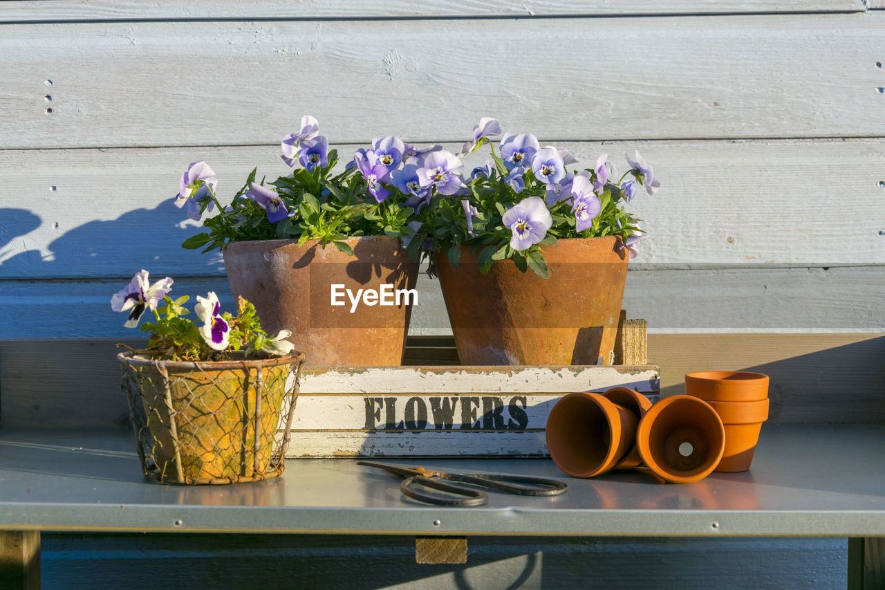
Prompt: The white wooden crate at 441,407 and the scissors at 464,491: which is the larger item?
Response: white wooden crate

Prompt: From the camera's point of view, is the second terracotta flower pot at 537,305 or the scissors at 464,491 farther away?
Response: second terracotta flower pot

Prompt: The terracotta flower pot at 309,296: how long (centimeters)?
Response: 18

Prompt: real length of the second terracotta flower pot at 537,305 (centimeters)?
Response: 17

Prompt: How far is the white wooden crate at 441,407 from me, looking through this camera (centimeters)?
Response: 93

